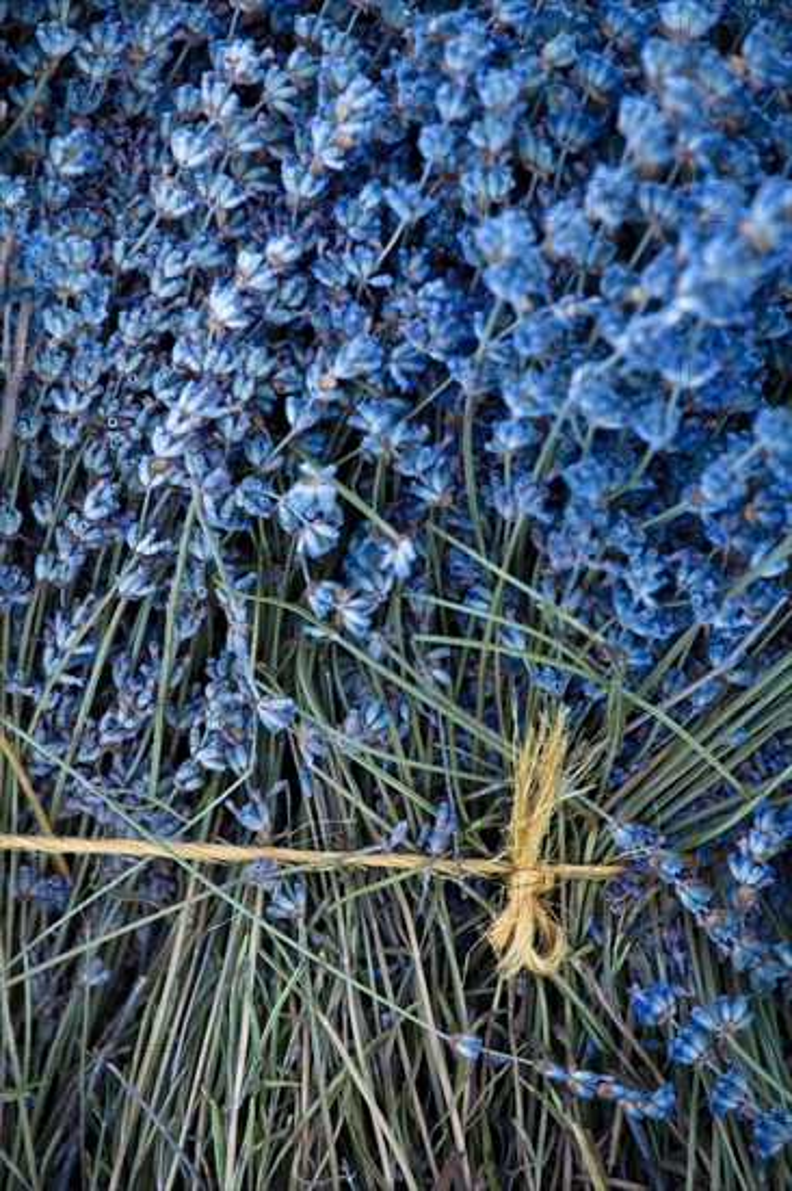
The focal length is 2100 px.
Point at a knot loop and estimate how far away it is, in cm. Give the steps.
Location: (529, 871)
Edge pixels: (513, 975), (544, 720)
Span in the image = √((544 − 513)² + (975 − 720)²) = 257 px
Real span ≈ 6.3 cm
Distance from the camera = focal length × real span ÷ span in the image = 2100 × 6.3 ÷ 257 = 51.5 cm
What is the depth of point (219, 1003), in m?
0.534
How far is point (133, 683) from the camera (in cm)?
52.8
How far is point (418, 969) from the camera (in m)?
0.527
